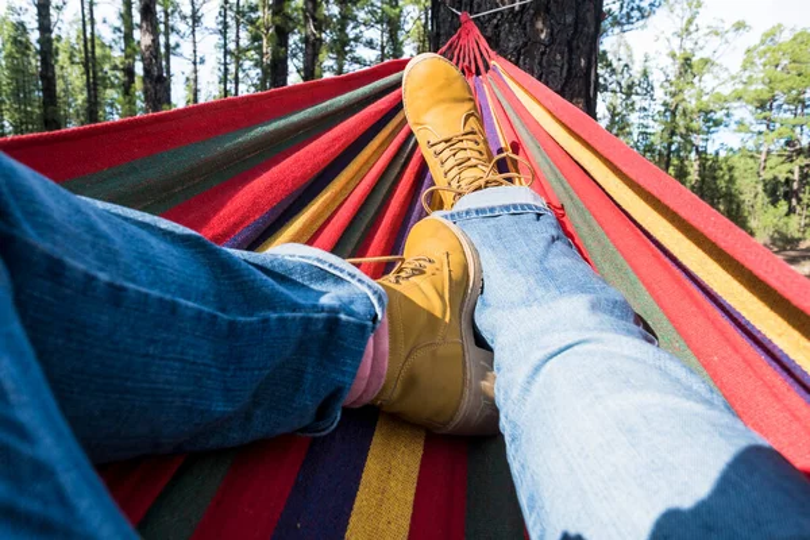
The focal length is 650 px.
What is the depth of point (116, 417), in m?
0.489
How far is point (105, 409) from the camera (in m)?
0.482
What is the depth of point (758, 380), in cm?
65.0
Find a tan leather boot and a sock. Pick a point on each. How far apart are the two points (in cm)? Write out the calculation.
Tan leather boot: pixel (436, 336), depth ≈ 72.6 cm
Sock: pixel (370, 369), depth ≈ 66.7 cm
Offset across the image ≈ 7.6 cm
Depth offset = 72.6 − 66.7 = 5.9 cm
Straight-line distance = √(offset across the image² + depth offset²) = √(7.6² + 5.9²) = 9.6 cm
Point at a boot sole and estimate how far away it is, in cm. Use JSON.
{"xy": [475, 358], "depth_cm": 73.6}
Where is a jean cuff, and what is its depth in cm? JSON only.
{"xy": [340, 272], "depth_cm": 65.8}
